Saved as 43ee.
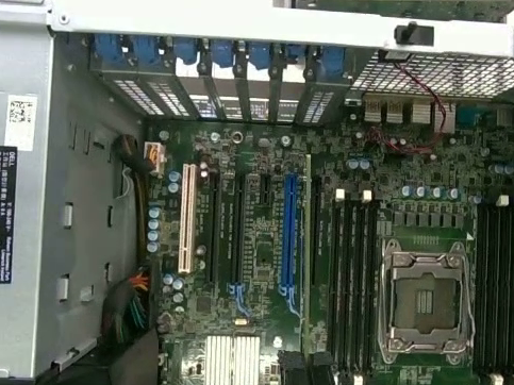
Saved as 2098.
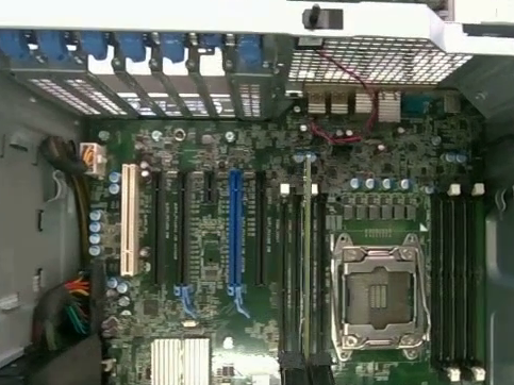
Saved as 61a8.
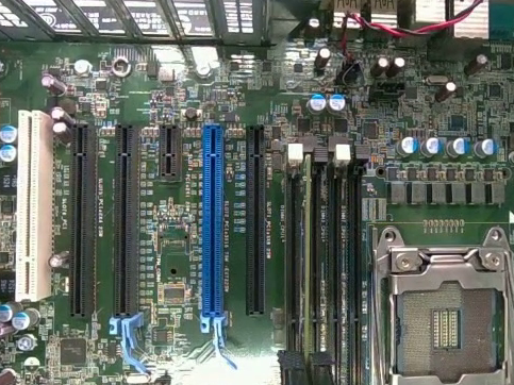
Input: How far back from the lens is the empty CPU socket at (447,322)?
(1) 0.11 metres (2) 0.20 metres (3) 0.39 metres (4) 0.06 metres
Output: 2
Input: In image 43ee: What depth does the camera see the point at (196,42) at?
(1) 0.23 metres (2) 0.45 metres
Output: 1
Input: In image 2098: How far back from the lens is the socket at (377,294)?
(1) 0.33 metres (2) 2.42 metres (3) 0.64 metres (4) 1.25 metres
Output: 1
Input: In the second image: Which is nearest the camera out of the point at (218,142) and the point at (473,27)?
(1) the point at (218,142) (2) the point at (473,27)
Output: 2
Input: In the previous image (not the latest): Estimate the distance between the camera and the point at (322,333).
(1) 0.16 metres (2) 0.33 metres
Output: 2
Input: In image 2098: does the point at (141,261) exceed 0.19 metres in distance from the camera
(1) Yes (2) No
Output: 1
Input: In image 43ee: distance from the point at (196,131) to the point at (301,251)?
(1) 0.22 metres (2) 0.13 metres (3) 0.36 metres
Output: 2
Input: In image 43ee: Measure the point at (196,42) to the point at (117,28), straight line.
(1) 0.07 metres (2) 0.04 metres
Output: 2
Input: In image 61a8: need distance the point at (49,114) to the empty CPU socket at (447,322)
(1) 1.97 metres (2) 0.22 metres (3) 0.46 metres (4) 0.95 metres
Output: 2
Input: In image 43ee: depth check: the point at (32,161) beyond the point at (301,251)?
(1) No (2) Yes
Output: 1
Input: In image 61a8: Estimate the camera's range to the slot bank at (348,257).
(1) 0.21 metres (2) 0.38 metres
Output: 1
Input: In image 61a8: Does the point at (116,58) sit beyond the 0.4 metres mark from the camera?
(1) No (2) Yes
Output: 1
